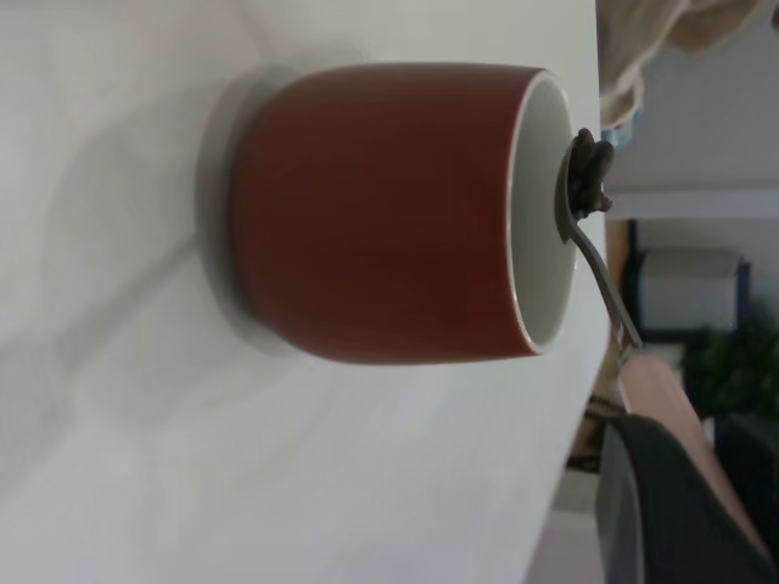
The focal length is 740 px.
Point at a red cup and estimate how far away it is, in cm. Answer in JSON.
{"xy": [396, 237], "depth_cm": 19.9}
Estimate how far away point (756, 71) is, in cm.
141.8
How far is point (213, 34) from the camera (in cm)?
22.0
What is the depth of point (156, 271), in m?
0.203
